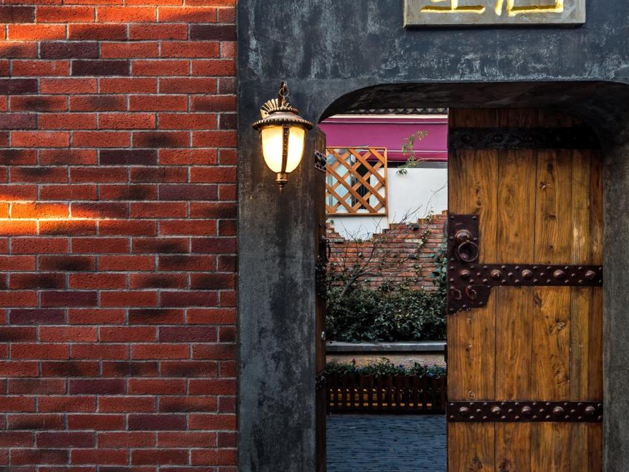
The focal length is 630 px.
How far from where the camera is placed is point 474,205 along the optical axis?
3.46m

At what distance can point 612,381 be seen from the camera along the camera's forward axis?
3.23 m

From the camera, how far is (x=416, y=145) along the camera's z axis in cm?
1223

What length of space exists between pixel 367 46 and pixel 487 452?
2279 millimetres

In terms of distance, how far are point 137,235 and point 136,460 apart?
1.08 m

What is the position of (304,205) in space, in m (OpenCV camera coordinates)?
(-0.04, -0.14, 2.92)

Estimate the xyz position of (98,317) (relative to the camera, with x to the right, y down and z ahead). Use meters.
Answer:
(-1.03, 0.39, 3.16)

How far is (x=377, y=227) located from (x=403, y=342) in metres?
2.96

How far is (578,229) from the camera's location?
11.1 feet

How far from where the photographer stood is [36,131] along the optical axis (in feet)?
10.4

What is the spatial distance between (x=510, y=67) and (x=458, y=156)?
76cm

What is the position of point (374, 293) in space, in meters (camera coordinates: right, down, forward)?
(1.00, 0.94, 10.33)

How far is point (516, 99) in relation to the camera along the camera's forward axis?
3.17 metres

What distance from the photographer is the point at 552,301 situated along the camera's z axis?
341 centimetres

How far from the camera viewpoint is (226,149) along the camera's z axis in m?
3.07

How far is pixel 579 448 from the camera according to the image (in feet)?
11.1

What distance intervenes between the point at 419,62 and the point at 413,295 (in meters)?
7.84

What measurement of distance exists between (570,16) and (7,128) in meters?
2.72
